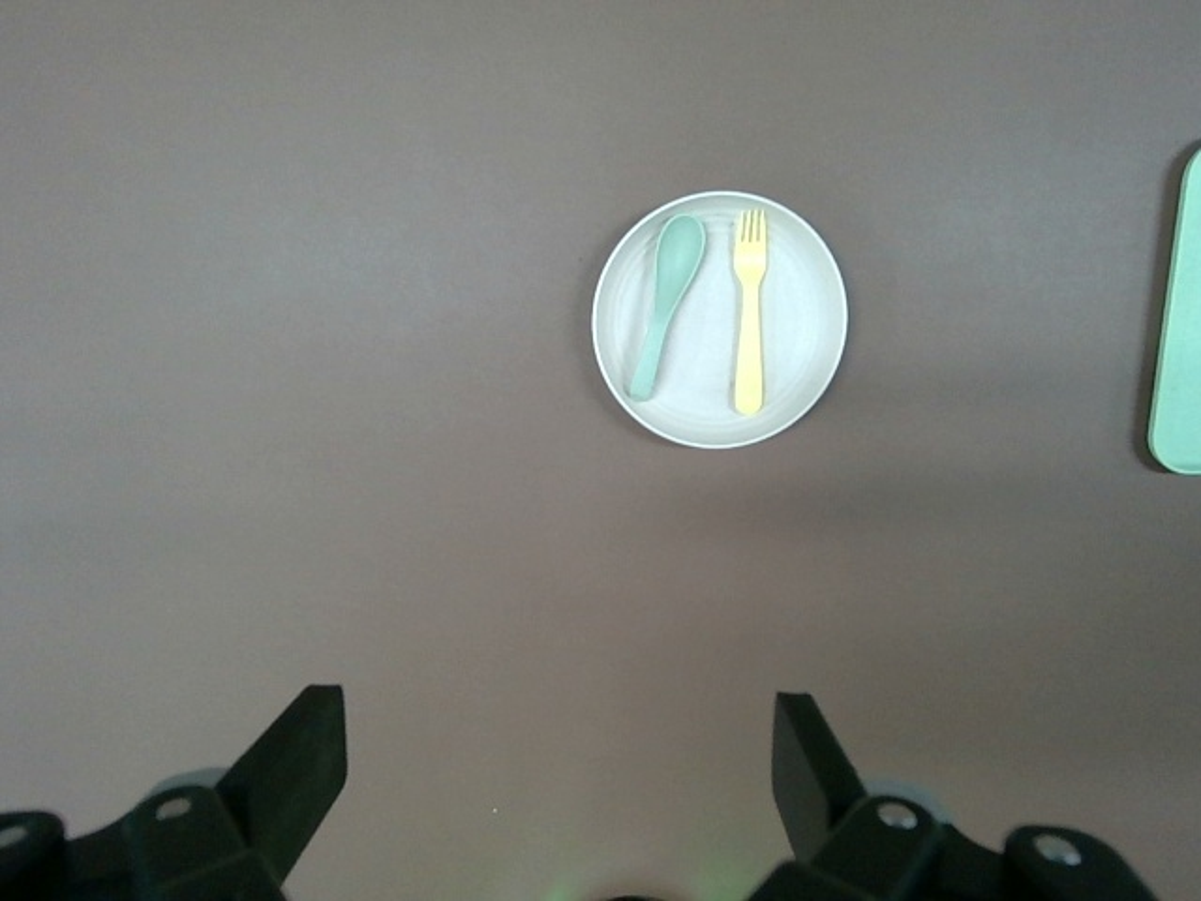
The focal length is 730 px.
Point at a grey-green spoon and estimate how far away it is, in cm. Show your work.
Location: (682, 239)
Endpoints: (630, 396), (690, 216)
Span in the image = sqrt((690 - 630)**2 + (396 - 216)**2) = 190 px
Real span ~ 14.9 cm
Depth = focal length * real span / span in the image = 730 * 14.9 / 190 = 57.2 cm
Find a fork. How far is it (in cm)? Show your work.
Location: (753, 224)
Endpoints: (750, 211), (750, 413)
Span in the image = 413 - 211 = 202 px
Real span ~ 16.1 cm
Depth = focal length * real span / span in the image = 730 * 16.1 / 202 = 58.2 cm
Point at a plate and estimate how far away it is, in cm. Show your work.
Location: (689, 412)
Endpoints: (718, 192), (718, 447)
Span in the image = 447 - 192 = 255 px
Real span ~ 20.3 cm
Depth = focal length * real span / span in the image = 730 * 20.3 / 255 = 58.1 cm
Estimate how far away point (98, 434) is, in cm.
62.8
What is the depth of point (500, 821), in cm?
69.3
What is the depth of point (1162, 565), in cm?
62.4
